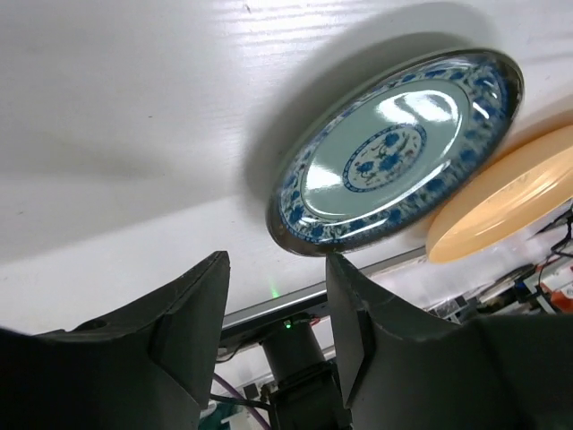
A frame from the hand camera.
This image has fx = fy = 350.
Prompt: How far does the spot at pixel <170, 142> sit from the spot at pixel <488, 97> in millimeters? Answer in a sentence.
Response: The distance of the spot at pixel <488, 97> from the spot at pixel <170, 142> is about 163 mm.

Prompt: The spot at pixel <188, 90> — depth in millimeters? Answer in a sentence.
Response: In this image, the depth of the spot at pixel <188, 90> is roughly 123 mm.

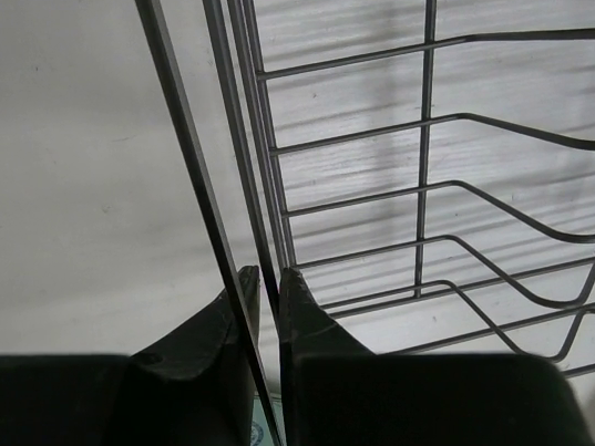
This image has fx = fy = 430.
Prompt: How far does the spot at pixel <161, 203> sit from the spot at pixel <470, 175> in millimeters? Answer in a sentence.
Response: The distance of the spot at pixel <470, 175> from the spot at pixel <161, 203> is about 154 mm.

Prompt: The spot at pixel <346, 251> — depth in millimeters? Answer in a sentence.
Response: In this image, the depth of the spot at pixel <346, 251> is roughly 237 mm.

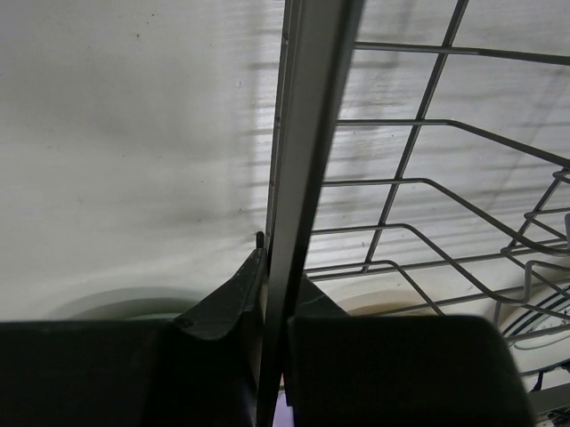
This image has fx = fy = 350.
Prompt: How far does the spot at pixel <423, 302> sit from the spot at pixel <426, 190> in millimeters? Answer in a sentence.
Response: The distance of the spot at pixel <426, 190> from the spot at pixel <423, 302> is about 142 mm.

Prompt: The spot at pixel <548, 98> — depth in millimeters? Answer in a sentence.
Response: In this image, the depth of the spot at pixel <548, 98> is roughly 188 mm.

